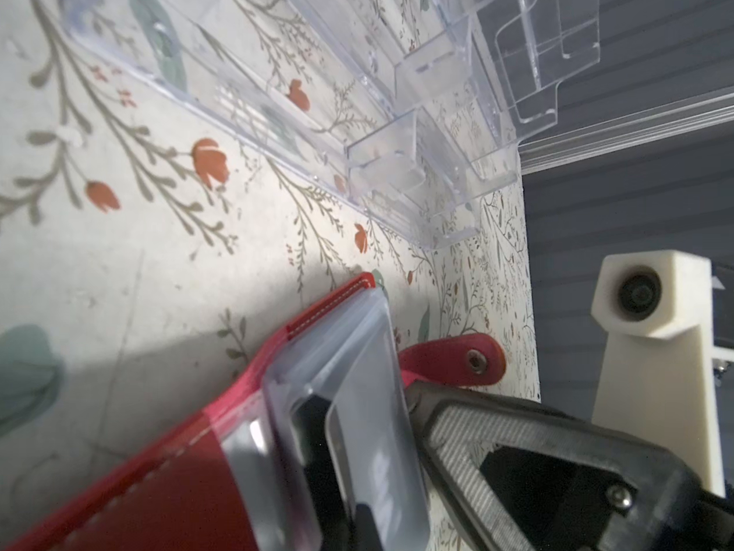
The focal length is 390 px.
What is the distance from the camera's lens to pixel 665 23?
53.7 cm

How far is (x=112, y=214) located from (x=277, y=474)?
0.06m

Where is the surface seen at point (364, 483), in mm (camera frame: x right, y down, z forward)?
(-1, 48, 93)

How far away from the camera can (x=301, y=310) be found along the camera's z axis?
0.12 metres

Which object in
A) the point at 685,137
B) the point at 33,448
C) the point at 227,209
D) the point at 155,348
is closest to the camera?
the point at 33,448

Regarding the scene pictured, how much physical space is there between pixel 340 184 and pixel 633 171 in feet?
2.35

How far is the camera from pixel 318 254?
0.452 ft

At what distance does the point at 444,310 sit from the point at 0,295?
223 mm

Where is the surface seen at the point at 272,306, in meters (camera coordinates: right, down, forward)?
(-0.028, 0.009, 0.113)

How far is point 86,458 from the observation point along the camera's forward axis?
65mm

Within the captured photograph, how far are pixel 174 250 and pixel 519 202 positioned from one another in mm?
636

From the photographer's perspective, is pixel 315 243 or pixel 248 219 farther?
pixel 315 243

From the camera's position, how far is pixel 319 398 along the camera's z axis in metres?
0.09

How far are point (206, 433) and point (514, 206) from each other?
0.59 m

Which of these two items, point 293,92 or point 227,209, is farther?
point 293,92

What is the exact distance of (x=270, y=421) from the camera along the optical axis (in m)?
0.08

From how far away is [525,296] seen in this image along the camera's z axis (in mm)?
596

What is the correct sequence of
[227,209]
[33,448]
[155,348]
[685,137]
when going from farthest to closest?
[685,137]
[227,209]
[155,348]
[33,448]

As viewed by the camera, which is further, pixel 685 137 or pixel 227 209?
pixel 685 137

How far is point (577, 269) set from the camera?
698 mm

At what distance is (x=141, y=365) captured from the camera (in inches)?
3.02

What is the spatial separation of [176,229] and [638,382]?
0.569 ft

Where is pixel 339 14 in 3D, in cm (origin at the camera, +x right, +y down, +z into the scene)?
(-1.2, -10.3, 17.4)
